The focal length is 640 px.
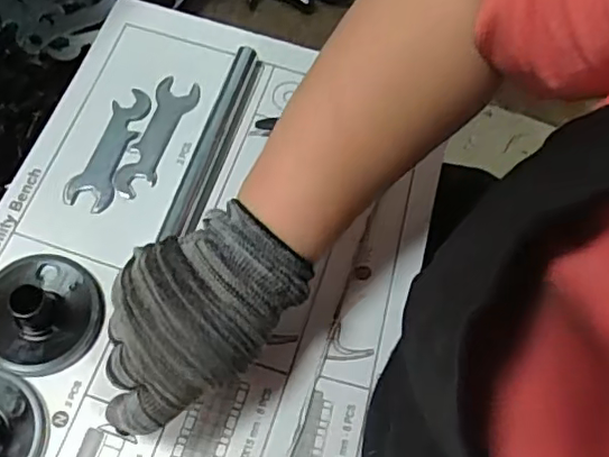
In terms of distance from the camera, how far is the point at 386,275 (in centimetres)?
40.1

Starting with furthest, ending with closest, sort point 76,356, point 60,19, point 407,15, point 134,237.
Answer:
point 60,19, point 134,237, point 76,356, point 407,15

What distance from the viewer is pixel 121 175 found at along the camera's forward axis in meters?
0.413

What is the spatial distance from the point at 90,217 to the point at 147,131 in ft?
0.235

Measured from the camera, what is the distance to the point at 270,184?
33.2 centimetres

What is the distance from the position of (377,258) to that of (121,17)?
0.257 metres

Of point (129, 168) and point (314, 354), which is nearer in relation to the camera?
point (314, 354)

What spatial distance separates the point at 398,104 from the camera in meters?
0.325

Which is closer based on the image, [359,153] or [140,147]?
[359,153]

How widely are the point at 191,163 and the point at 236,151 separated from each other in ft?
0.102

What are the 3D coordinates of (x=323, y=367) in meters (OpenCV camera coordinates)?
(0.010, 0.081, 0.373)

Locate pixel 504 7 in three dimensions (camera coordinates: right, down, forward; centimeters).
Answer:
(8.6, -9.6, 29.3)

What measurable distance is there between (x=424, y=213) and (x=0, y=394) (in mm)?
279

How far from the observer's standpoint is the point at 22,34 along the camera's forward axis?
486 millimetres

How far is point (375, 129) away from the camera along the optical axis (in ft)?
1.073

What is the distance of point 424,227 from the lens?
0.419 meters

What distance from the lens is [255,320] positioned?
309mm

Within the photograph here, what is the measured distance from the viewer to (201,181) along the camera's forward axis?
0.419m

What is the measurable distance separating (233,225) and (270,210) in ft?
0.082

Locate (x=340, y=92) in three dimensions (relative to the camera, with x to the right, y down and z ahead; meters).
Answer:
(0.017, -0.068, 0.327)

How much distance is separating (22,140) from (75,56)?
87 millimetres

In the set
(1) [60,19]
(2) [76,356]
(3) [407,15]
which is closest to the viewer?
(3) [407,15]

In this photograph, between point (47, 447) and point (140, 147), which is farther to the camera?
point (140, 147)
